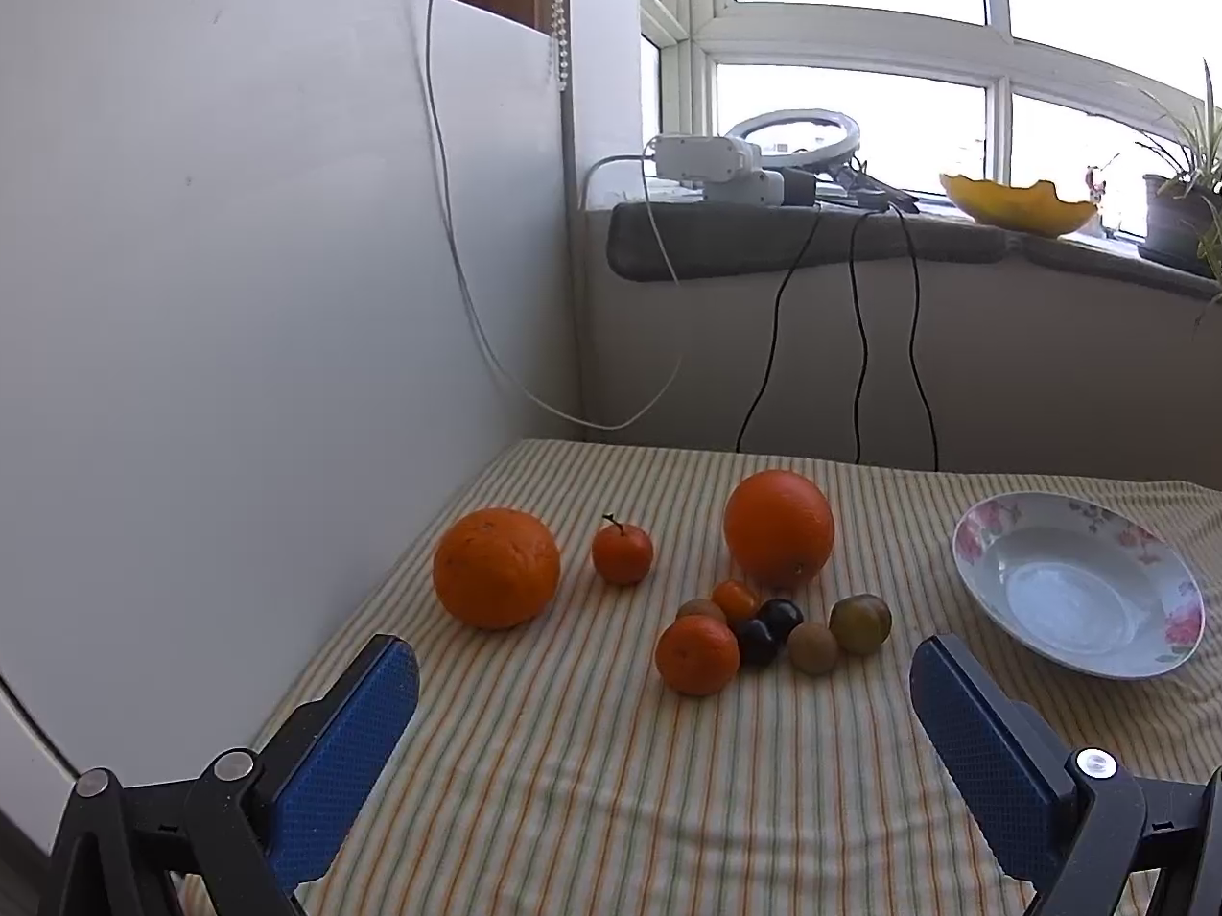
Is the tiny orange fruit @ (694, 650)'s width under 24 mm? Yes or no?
No
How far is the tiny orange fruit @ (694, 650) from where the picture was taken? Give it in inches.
10.4 in
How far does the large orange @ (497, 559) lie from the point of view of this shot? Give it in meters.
0.298 m
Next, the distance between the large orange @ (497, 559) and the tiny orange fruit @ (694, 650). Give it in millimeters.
113 mm
